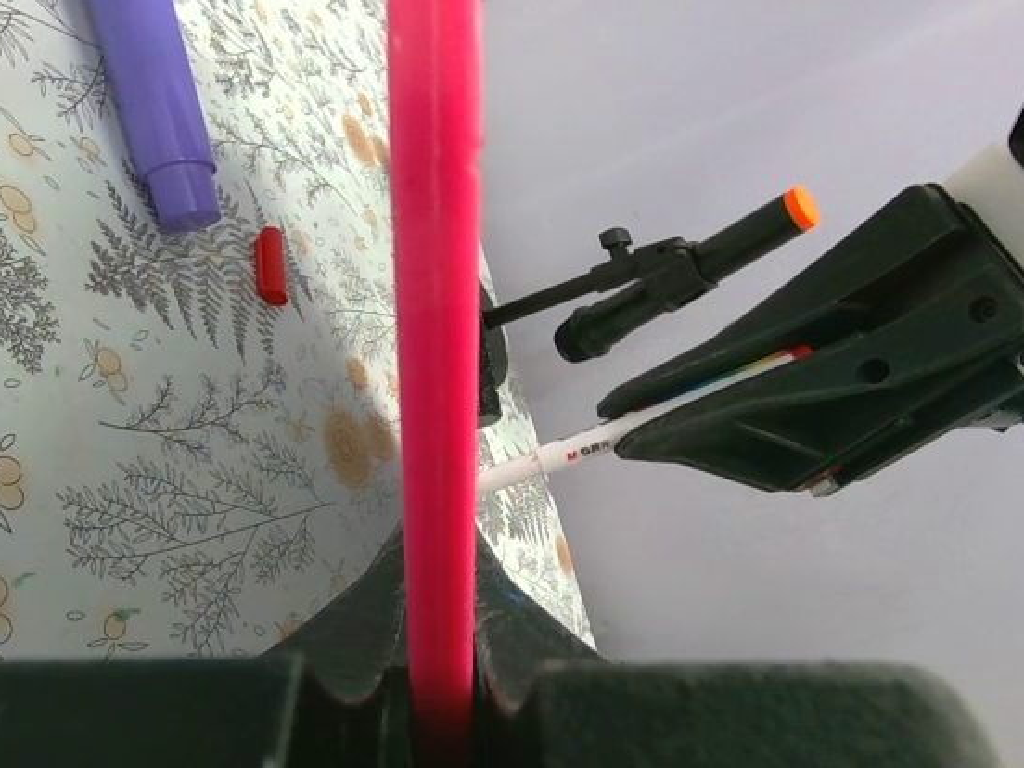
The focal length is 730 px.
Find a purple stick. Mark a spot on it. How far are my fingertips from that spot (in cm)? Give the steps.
Where the fingertips would meet: pixel (442, 536), depth ≈ 14.9 cm
Purple stick: pixel (149, 69), depth ≈ 28.8 cm
Ahead = object depth - fingertip depth = 28.8 - 14.9 = 13.9 cm
Right of the fingertips ≈ -11.9 cm
Down from the fingertips ≈ -16.9 cm
Distance = sqrt(ahead^2 + right^2 + down^2) = sqrt(13.9^2 + (-11.9)^2 + (-16.9)^2) = 24.9 cm
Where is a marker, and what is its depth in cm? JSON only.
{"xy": [561, 455], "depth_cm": 24.7}
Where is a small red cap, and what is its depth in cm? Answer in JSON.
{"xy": [268, 251], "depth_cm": 36.2}
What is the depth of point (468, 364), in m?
0.060
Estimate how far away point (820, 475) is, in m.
0.267
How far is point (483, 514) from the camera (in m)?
0.544
